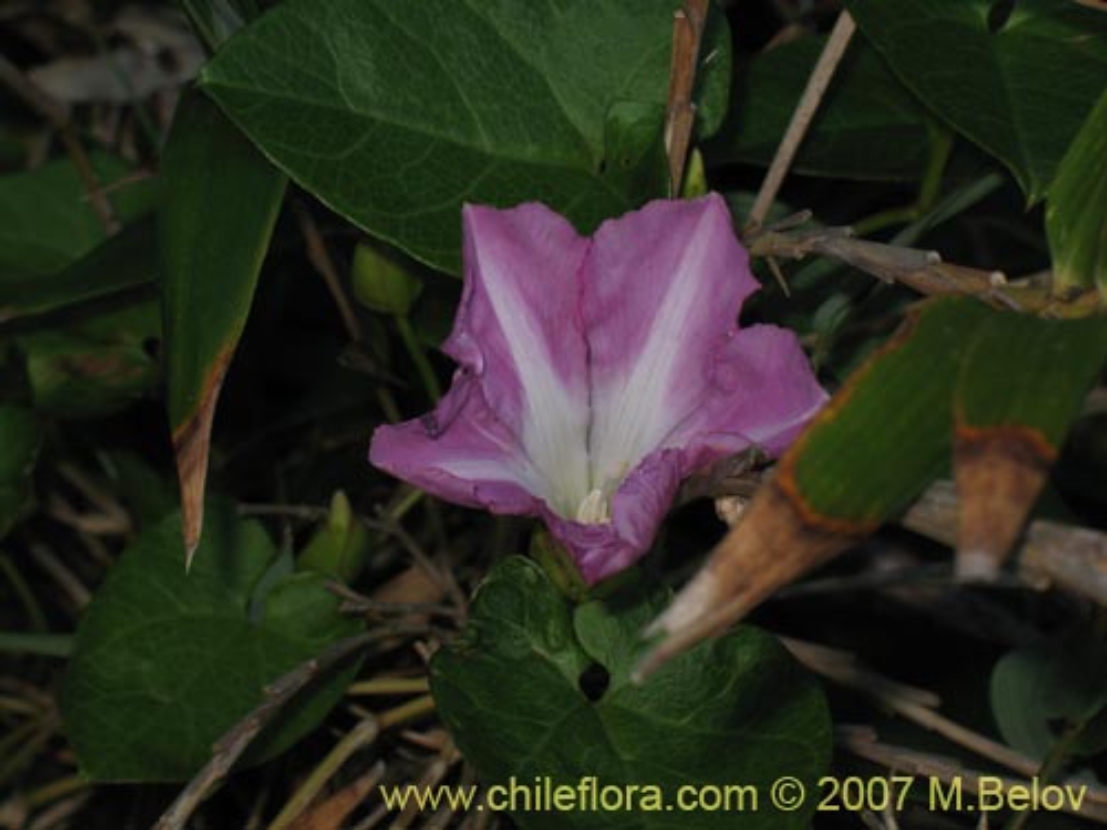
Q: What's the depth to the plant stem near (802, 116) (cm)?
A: 32.0 cm
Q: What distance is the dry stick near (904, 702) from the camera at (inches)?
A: 12.5 in
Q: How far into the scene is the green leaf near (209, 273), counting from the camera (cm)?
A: 29.9 cm
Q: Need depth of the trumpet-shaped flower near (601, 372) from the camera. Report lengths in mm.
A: 292 mm
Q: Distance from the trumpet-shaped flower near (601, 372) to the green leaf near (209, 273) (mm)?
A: 47 mm
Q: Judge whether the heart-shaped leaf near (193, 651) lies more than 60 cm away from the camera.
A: no
